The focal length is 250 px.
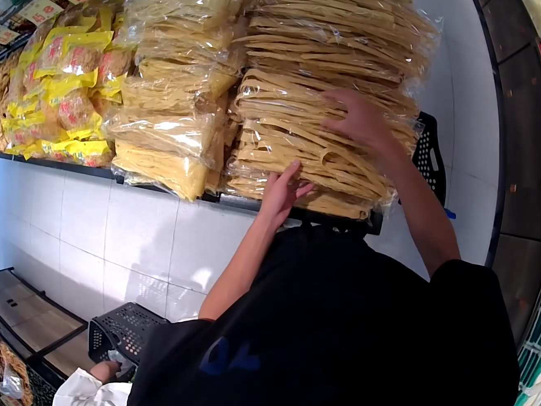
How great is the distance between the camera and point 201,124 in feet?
1.69

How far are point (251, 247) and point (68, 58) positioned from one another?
804mm

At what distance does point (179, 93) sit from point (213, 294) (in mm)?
433

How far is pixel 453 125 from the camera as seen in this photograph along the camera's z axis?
143.1 cm

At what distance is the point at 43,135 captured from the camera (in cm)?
56.7

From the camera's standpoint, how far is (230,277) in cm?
46.2

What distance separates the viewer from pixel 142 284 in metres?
1.63

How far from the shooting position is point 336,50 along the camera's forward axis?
1.537 ft

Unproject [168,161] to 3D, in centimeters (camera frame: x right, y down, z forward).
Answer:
(-24.1, -10.0, 56.3)

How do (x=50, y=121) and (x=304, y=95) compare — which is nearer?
(x=304, y=95)

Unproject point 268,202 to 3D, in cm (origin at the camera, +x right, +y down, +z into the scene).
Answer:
(-0.5, -0.2, 49.7)

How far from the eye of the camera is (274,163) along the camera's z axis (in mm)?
534

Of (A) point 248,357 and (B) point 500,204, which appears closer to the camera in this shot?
(A) point 248,357

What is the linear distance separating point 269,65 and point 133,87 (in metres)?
0.36

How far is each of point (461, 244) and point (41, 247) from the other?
3811 mm

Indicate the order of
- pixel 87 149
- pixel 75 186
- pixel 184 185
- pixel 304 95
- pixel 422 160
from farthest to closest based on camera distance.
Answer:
1. pixel 75 186
2. pixel 422 160
3. pixel 87 149
4. pixel 184 185
5. pixel 304 95

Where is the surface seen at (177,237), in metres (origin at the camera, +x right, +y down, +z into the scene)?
(-0.615, 0.227, 1.579)

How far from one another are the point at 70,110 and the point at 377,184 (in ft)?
2.83

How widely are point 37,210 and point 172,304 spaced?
75.04 inches

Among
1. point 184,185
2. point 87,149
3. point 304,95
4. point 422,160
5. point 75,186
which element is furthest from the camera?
point 75,186

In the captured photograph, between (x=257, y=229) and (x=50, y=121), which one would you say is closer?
(x=257, y=229)

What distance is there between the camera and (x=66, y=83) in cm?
49.3

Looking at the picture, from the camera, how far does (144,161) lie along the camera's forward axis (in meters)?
0.57
